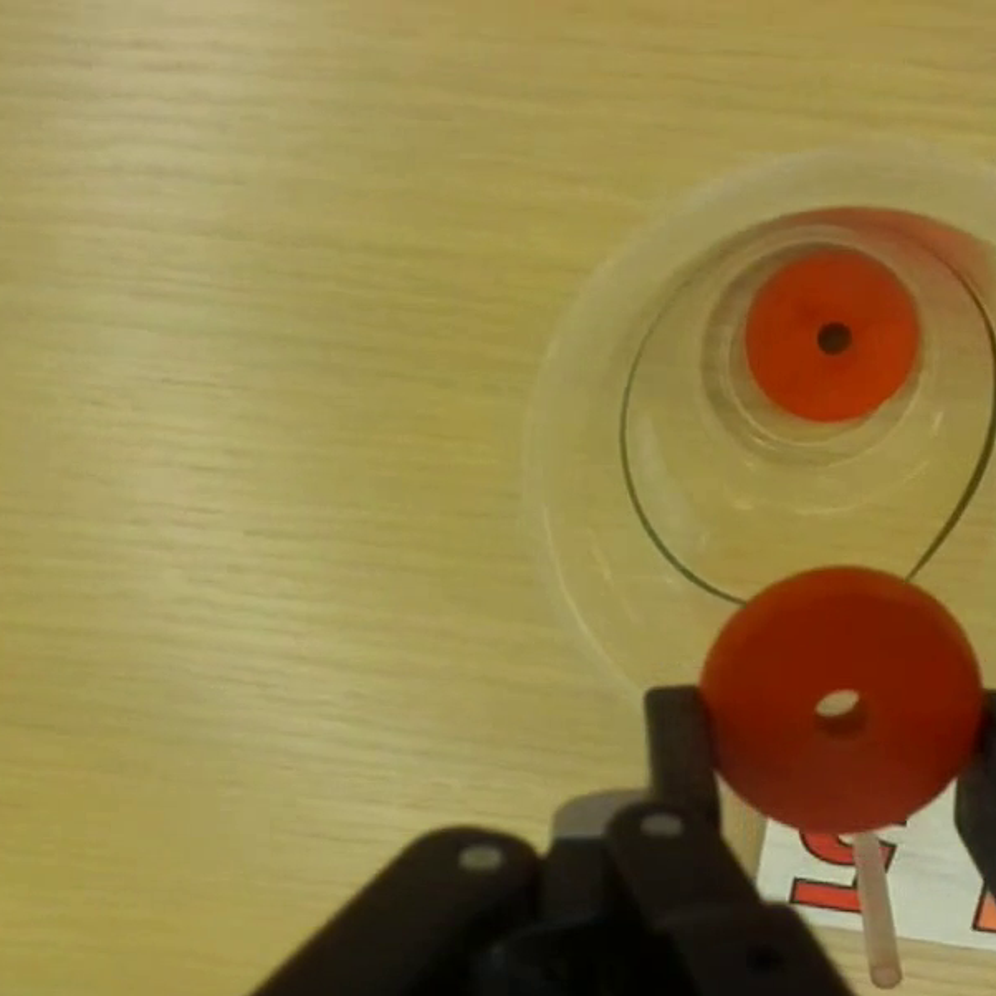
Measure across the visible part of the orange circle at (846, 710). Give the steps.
Actual size ~ 3.7 cm
Endpoints: (815, 571), (873, 828)
Size in the image = sqrt((873 - 815)**2 + (828 - 571)**2) = 263 px
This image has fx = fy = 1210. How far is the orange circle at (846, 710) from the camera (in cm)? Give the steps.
Depth = focal length * actual size / size in the image = 1210 * 3.7 / 263 = 17.0 cm
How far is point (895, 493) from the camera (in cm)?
27.7
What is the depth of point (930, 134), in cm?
25.5
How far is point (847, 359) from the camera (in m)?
0.259
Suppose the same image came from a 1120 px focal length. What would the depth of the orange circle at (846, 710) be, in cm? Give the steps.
Depth = focal length * actual size / size in the image = 1120 * 3.7 / 263 = 15.8 cm
